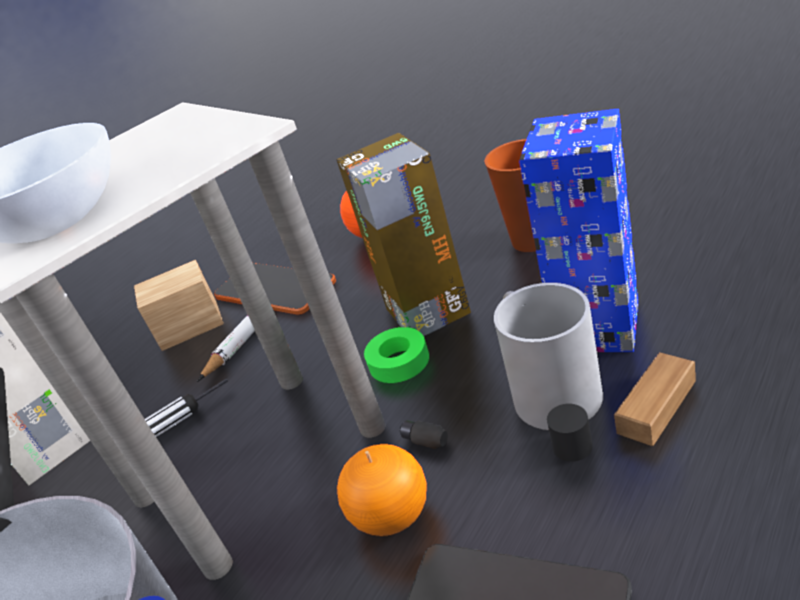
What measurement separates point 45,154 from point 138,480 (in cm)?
29.9

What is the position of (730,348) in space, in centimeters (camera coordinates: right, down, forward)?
(28.3, 4.1, 64.1)

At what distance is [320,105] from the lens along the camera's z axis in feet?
4.719

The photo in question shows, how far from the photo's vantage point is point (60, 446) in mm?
749

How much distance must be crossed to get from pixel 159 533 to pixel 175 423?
0.445 ft

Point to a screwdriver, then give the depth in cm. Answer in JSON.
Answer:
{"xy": [176, 411], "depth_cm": 74.7}

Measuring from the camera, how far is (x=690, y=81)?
1093mm

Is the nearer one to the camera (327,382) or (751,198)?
(327,382)

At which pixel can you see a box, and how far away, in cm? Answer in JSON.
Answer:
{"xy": [584, 217], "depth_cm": 59.9}

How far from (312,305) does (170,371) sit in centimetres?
32.0

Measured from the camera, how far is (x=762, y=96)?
0.997 meters

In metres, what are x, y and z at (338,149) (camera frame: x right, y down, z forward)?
(-0.101, -0.248, 1.234)

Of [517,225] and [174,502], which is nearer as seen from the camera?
[174,502]

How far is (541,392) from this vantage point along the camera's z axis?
1.955 ft

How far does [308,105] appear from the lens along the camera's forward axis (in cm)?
145.7

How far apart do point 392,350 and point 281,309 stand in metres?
0.178

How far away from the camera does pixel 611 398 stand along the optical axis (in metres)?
0.630

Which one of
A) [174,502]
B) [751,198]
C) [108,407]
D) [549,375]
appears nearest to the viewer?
[108,407]

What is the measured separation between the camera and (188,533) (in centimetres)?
55.3
